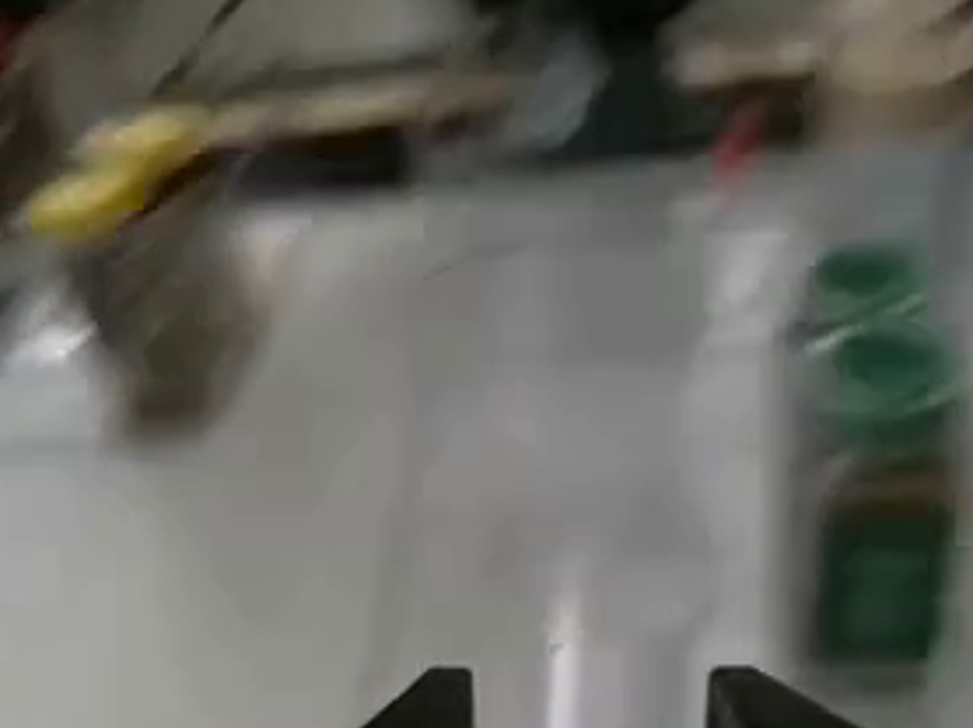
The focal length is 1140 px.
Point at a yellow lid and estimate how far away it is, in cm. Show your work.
Position in the image: (78, 208)
Endpoints: (24, 218), (148, 193)
Size in pixels = √((148 − 24)² + (218 − 193)²) = 126 px
Physical size ≈ 5.2 cm
Depth = focal length × physical size ÷ size in pixels = 1140 × 5.2 ÷ 126 = 47.0 cm
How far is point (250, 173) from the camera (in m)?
0.717
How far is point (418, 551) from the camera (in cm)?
44.1
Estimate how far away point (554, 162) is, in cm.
67.7
